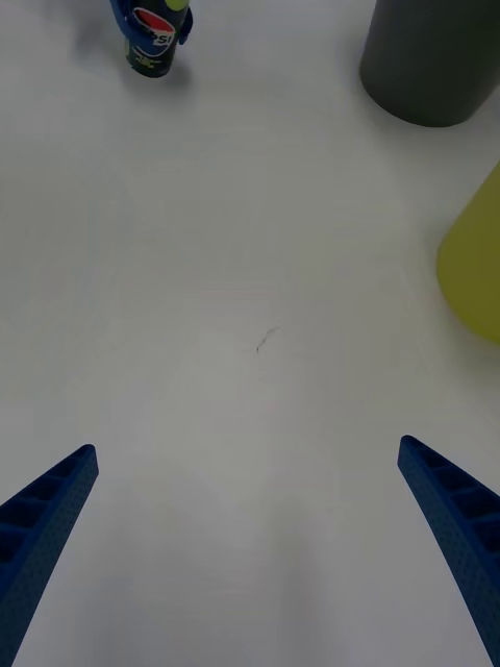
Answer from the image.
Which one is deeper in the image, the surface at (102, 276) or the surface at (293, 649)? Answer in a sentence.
Comparing the surface at (102, 276) and the surface at (293, 649), the more distant object is the surface at (102, 276).
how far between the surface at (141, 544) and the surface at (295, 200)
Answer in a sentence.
The distance separating the surface at (141, 544) and the surface at (295, 200) is roughly 34.6 cm.
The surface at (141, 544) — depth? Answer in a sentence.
The distance between the camera and the surface at (141, 544) comes out to 27.6 cm.
